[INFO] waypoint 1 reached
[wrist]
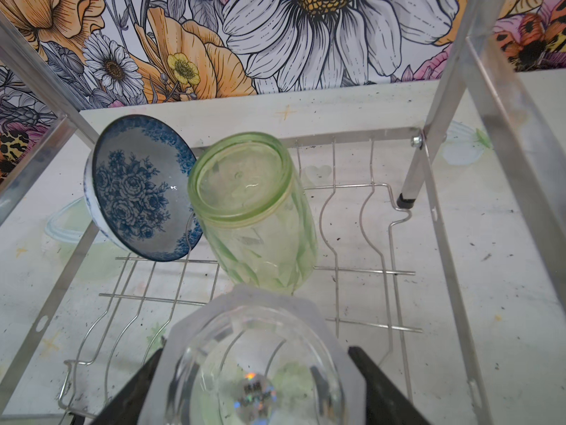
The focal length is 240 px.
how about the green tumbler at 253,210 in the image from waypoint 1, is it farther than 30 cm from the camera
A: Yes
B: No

B: No

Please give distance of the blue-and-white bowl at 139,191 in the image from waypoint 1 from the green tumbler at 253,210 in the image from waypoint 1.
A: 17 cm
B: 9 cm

A: 17 cm

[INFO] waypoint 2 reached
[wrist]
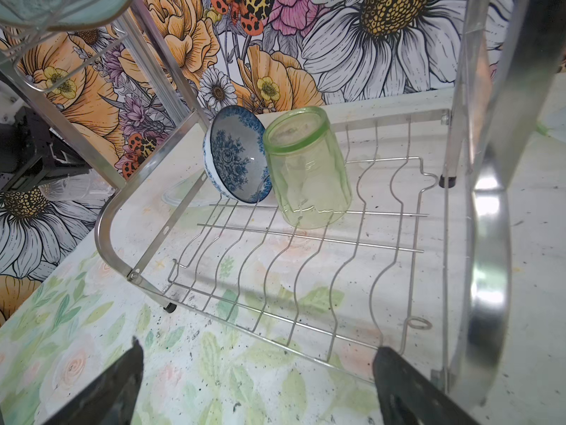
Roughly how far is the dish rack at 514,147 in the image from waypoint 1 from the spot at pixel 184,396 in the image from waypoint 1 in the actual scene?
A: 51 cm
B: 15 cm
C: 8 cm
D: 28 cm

B: 15 cm

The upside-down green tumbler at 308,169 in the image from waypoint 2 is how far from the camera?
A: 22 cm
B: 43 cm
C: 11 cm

A: 22 cm

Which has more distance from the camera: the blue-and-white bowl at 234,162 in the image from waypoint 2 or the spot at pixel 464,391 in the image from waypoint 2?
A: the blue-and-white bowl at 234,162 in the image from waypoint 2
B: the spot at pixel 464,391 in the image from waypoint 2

A: the blue-and-white bowl at 234,162 in the image from waypoint 2

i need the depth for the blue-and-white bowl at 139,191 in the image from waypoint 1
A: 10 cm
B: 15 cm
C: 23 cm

C: 23 cm

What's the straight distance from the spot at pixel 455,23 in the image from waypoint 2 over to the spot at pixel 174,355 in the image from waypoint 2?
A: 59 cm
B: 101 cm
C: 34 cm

A: 59 cm

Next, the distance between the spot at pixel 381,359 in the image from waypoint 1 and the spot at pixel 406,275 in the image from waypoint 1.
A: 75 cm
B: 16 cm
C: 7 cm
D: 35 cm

C: 7 cm

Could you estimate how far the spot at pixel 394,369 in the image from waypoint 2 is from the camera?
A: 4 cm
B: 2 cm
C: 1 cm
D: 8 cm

D: 8 cm

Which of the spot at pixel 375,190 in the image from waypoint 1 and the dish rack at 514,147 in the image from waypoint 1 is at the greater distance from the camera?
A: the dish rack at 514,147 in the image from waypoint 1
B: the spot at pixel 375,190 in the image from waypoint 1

B: the spot at pixel 375,190 in the image from waypoint 1

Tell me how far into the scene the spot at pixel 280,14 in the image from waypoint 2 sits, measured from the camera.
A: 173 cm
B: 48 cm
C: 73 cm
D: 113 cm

B: 48 cm

